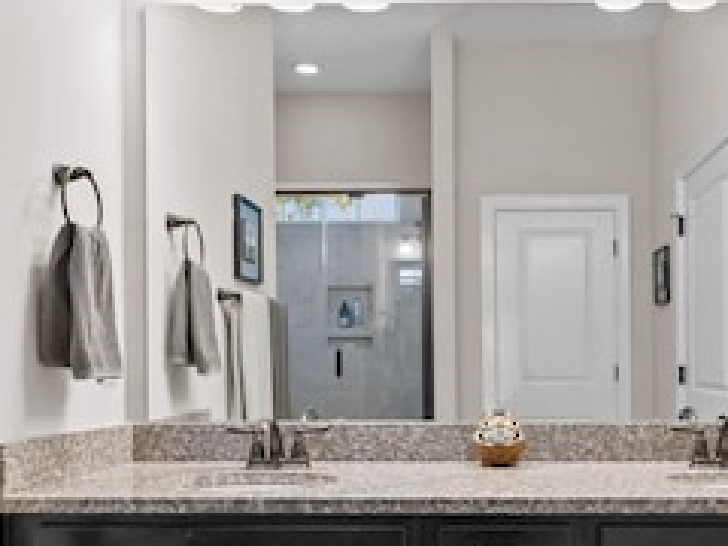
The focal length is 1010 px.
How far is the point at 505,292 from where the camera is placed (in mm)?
2659

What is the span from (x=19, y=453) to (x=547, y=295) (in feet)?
4.33

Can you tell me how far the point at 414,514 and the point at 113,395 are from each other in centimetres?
99

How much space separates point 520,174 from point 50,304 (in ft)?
3.96

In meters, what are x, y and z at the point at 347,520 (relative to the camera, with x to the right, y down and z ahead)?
(-0.03, 0.48, 1.92)

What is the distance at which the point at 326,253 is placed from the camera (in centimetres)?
272

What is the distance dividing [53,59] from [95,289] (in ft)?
1.68

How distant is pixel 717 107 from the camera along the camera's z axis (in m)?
2.55

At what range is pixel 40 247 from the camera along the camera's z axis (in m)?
2.26

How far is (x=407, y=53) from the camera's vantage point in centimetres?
271

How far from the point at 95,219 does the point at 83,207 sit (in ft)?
0.16

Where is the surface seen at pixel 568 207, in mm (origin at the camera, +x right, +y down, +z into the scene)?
(546, -169, 2642)

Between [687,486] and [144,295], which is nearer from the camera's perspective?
[687,486]

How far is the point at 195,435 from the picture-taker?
2644mm

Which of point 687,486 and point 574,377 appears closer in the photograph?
point 687,486

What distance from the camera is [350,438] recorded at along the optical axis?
103 inches

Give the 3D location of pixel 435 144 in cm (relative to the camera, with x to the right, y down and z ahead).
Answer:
(20, -34, 272)

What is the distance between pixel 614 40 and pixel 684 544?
1.38m

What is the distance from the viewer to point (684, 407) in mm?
2483

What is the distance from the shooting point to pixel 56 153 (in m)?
2.35

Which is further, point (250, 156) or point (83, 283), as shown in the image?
point (250, 156)
